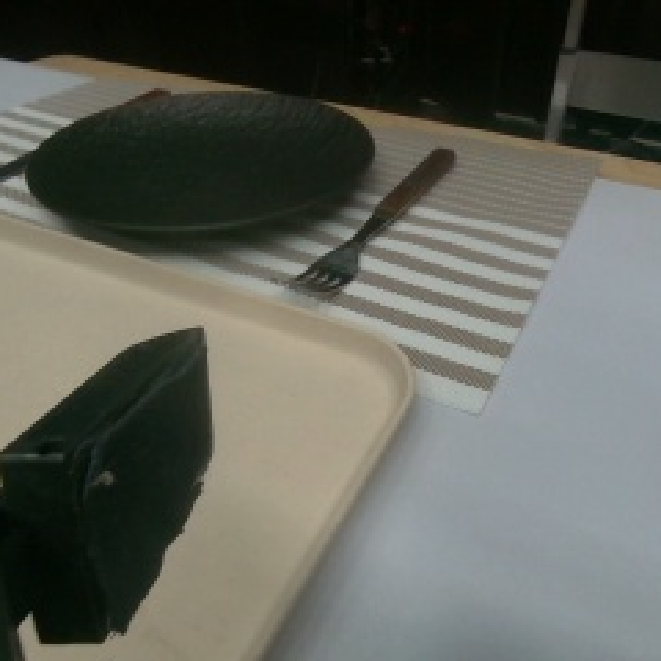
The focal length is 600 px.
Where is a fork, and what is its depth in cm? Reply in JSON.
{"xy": [331, 274], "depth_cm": 30.6}
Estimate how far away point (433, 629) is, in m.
0.17
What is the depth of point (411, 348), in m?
0.27
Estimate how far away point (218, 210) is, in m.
0.34
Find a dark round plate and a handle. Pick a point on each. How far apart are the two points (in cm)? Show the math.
Dark round plate: at (205, 161), depth ≈ 39.5 cm
Handle: at (436, 163), depth ≈ 40.0 cm
Gap in the image plane ≈ 15.3 cm
Depth gap = 40.0 - 39.5 = 0.5 cm
Total distance = sqrt(gap in the image plane^2 + depth gap^2) = sqrt(15.3^2 + 0.5^2) = 15.3 cm
